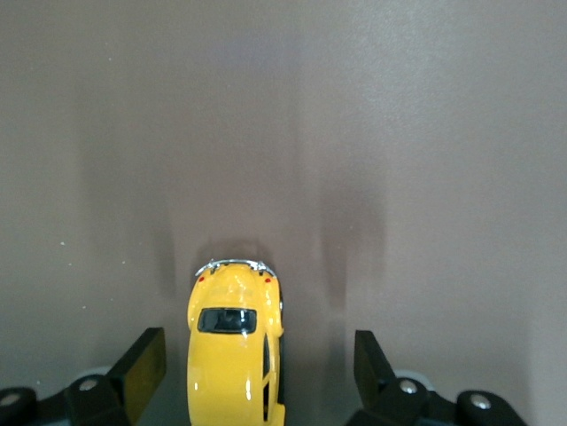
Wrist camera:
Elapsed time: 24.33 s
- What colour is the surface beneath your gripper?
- Greyish brown
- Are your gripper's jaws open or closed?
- Open
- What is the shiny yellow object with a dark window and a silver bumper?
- It is a toy car.
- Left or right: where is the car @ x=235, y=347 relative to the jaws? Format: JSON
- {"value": "left"}
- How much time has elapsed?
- 24.33 seconds have elapsed.
